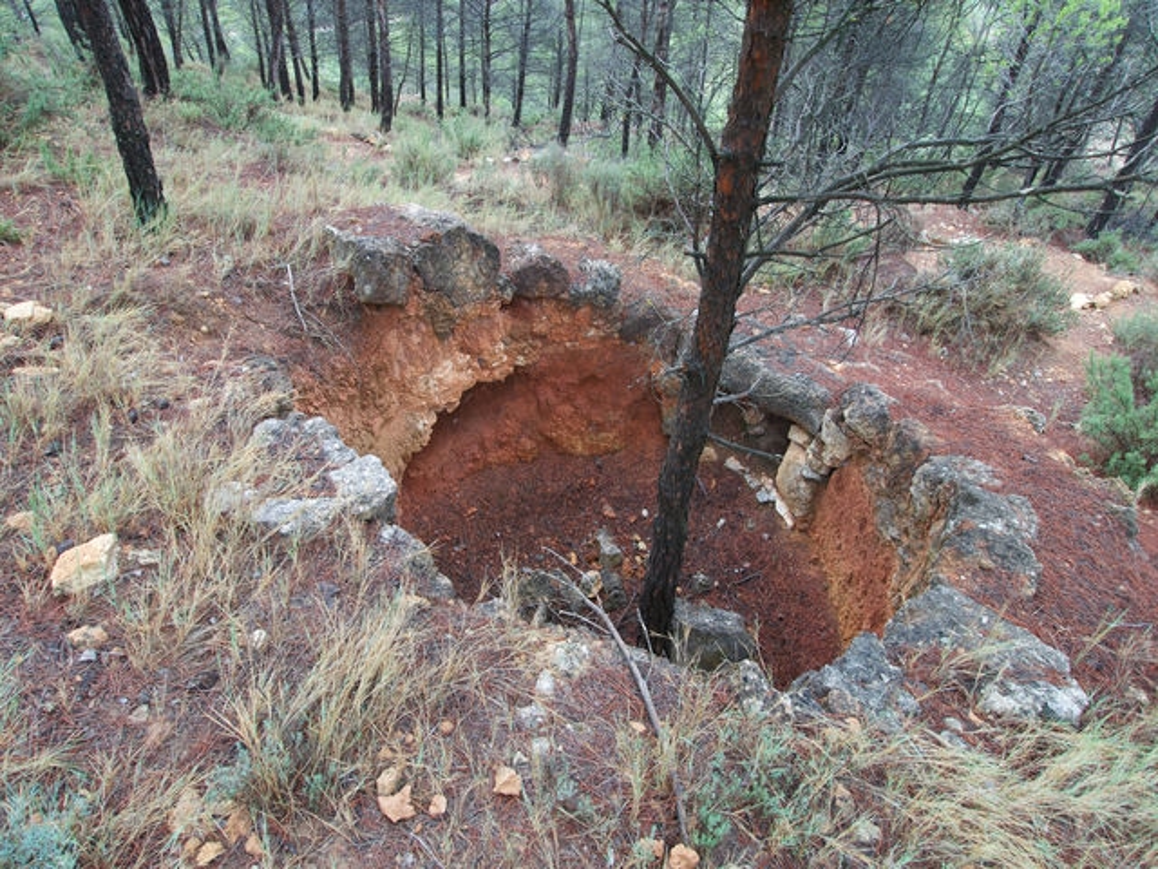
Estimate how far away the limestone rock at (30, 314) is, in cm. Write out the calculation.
Edges: (0, 313), (53, 313)
Physical size ≈ 28.3 cm
Apparent size = 53 - 0 = 53 px
Focal length ≈ 620 px
Depth = focal length * physical size / apparent size = 620 * 28.3 / 53 = 331.1 cm
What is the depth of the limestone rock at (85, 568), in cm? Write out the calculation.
Edges: (49, 578), (120, 550)
Physical size ≈ 26.7 cm
Apparent size = sqrt((120 - 49)^2 + (578 - 550)^2) = 76 px
Depth = focal length * physical size / apparent size = 620 * 26.7 / 76 = 217.8 cm
